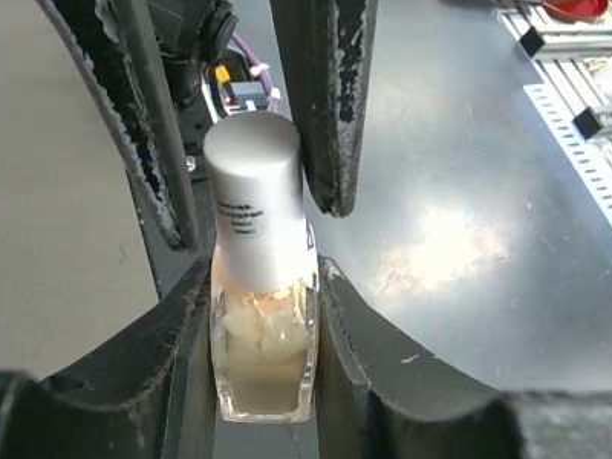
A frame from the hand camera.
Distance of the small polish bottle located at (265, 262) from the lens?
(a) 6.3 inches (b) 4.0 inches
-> (b)
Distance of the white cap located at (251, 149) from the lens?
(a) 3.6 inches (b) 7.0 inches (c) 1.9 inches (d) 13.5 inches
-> (a)
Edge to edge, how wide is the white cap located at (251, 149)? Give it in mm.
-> 14 millimeters
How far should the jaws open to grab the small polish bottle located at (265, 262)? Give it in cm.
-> 2.0 centimeters
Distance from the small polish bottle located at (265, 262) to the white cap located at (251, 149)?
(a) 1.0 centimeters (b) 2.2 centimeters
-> (b)
